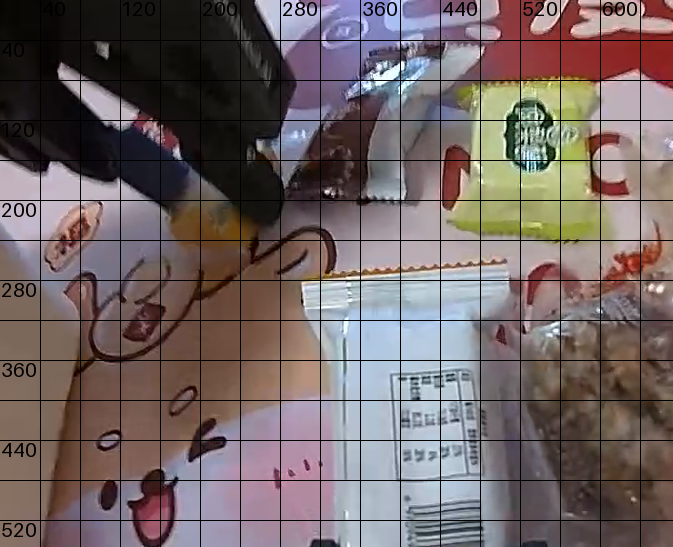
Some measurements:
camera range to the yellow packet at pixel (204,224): 206 mm
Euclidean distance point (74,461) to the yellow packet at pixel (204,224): 94 mm
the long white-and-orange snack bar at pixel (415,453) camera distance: 111 mm
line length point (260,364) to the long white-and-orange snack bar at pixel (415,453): 81 mm
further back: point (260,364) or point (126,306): Point (126,306)
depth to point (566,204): 163 mm
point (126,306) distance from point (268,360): 75 mm
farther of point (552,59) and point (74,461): Point (552,59)
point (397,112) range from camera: 198 mm
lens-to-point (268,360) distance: 182 mm
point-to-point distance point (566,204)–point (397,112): 67 mm
